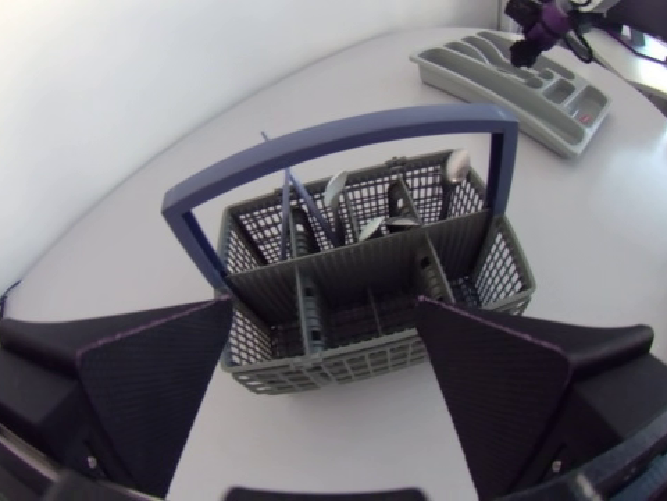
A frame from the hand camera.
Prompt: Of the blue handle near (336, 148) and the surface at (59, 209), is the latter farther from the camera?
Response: yes

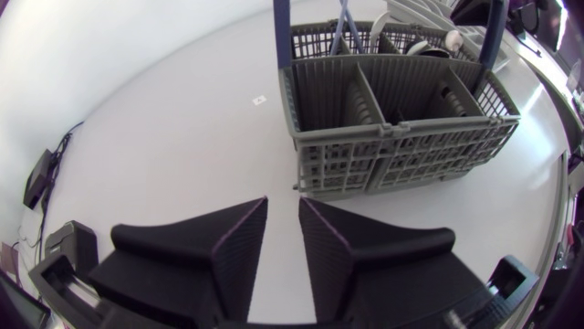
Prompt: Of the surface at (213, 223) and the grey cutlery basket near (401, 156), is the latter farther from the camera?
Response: yes

